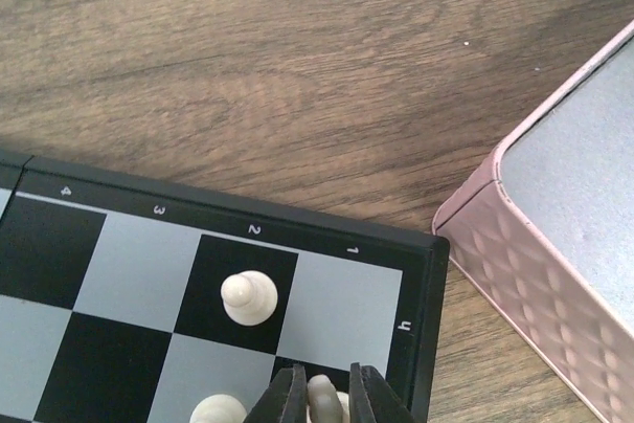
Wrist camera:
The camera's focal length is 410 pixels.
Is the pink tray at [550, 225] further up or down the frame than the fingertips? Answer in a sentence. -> The pink tray at [550, 225] is further up in the frame.
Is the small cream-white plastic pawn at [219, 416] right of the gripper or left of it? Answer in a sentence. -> Relative to the end effector, the small cream-white plastic pawn at [219, 416] falls on the left.
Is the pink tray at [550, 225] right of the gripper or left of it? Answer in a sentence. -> Relative to the end effector, the pink tray falls on the right.
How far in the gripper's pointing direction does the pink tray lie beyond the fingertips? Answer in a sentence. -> The axial distance from the jaws to the pink tray is 6.4 cm.
